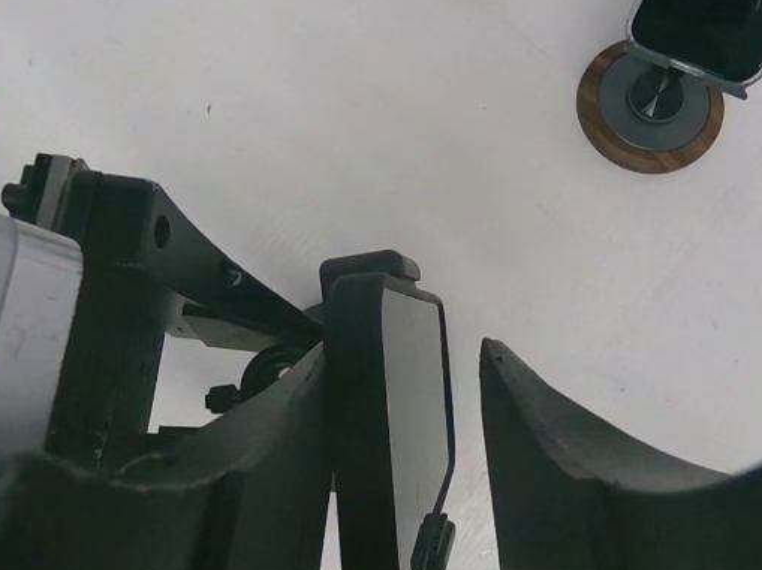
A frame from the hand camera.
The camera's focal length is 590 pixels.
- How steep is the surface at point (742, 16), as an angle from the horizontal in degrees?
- 51°
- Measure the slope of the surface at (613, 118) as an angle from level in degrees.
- 7°
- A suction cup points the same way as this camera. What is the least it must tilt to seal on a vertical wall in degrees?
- 79°
